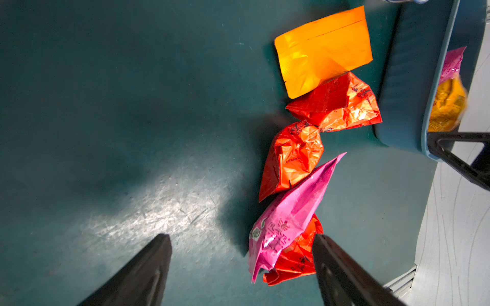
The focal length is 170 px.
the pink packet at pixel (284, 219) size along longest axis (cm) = 12
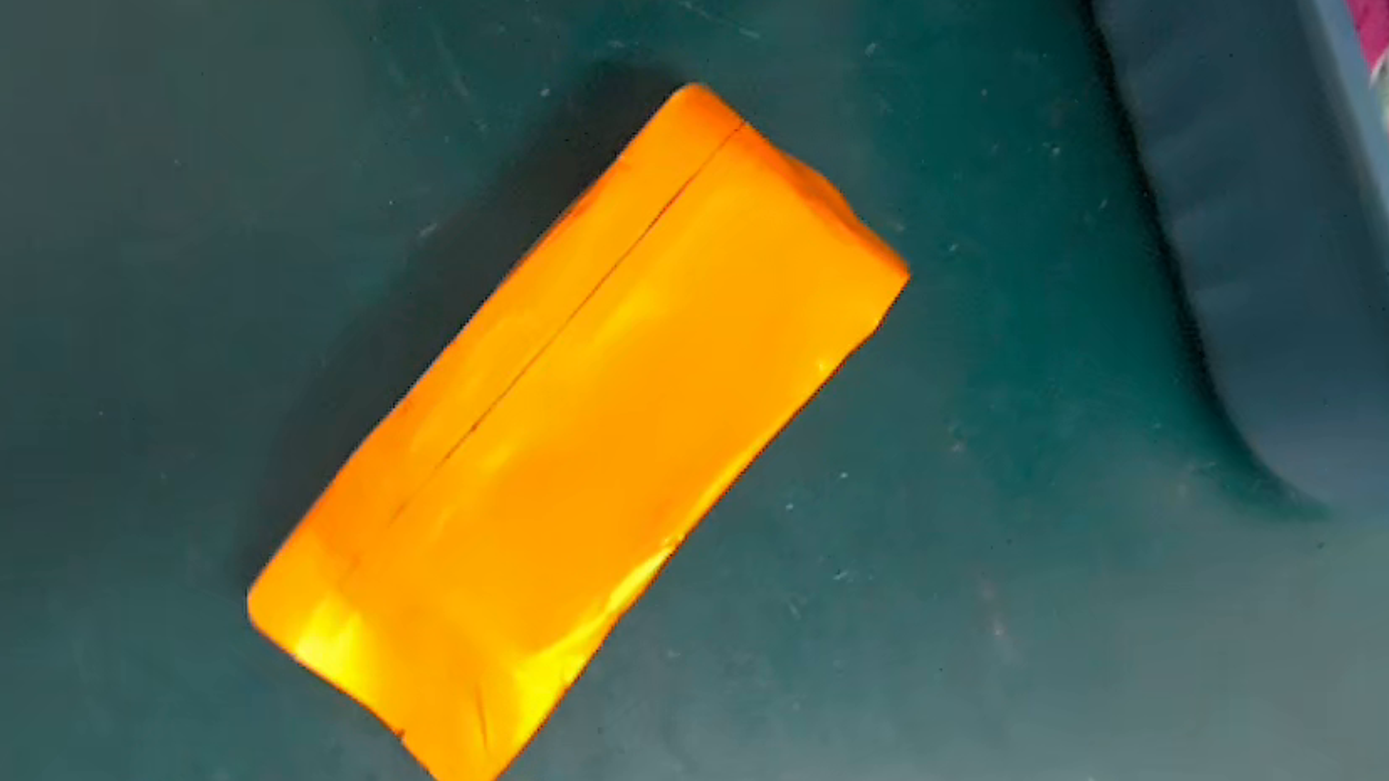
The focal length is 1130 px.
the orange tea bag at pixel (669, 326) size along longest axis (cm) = 13
